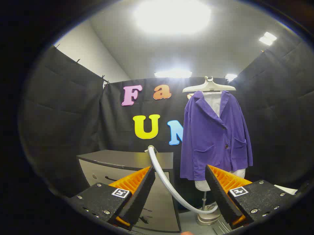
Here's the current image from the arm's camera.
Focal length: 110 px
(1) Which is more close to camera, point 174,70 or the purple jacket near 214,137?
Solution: purple jacket near 214,137
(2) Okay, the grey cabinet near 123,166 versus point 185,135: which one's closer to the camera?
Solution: grey cabinet near 123,166
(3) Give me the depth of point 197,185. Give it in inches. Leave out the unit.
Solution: 16.1
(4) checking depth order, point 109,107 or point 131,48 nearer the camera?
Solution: point 109,107
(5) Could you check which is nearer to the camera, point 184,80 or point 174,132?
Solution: point 174,132
